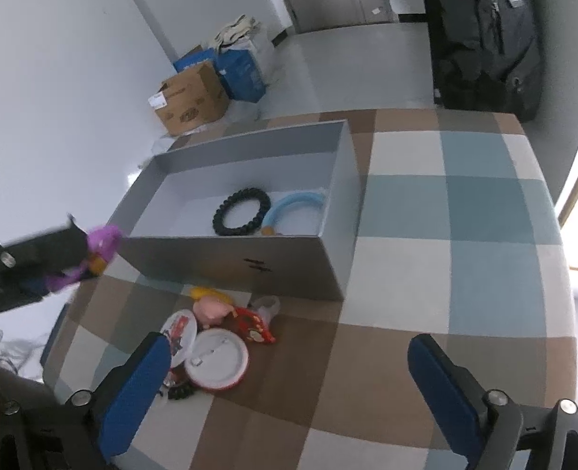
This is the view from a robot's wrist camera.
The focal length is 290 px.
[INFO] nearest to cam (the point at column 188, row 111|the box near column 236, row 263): the box near column 236, row 263
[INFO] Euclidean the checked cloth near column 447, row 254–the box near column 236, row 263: 13cm
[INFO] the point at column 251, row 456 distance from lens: 13cm
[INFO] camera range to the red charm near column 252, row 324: 16cm
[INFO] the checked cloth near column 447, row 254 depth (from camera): 16cm
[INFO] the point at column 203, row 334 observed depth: 17cm
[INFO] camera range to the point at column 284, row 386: 15cm
